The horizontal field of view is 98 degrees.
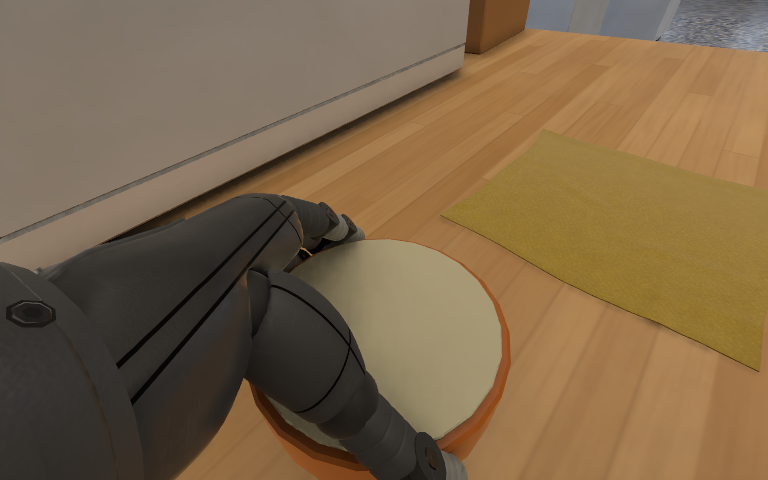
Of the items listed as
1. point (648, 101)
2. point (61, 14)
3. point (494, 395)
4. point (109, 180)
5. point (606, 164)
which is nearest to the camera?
point (494, 395)

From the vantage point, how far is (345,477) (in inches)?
4.41

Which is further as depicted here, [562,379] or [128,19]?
[128,19]

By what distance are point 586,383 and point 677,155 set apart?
0.402 meters

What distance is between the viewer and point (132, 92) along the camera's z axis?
33.5cm

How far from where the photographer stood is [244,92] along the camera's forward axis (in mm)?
417

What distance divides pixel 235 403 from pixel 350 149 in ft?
1.273

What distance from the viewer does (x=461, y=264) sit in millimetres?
168

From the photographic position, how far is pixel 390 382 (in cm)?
12.1

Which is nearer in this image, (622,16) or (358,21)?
(358,21)

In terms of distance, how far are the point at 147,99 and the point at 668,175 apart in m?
0.613

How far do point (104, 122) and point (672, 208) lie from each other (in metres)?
0.606

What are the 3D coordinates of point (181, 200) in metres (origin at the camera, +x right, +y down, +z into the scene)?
(-0.249, -0.049, 0.416)

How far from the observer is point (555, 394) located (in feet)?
0.792

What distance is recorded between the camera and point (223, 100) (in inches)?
15.85

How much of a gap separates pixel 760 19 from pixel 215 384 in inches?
296.29

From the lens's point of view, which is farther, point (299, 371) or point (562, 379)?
point (562, 379)

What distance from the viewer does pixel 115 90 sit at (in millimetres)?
325

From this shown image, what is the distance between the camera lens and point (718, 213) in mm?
372

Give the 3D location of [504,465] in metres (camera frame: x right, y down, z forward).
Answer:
(0.076, 0.141, 0.212)

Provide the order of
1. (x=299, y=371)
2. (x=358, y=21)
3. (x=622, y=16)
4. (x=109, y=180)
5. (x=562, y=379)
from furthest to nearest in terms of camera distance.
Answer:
(x=622, y=16) > (x=358, y=21) > (x=109, y=180) > (x=562, y=379) > (x=299, y=371)

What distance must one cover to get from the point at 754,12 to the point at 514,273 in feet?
25.414

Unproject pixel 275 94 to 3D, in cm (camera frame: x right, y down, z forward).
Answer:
(-14.4, -19.3, 44.9)
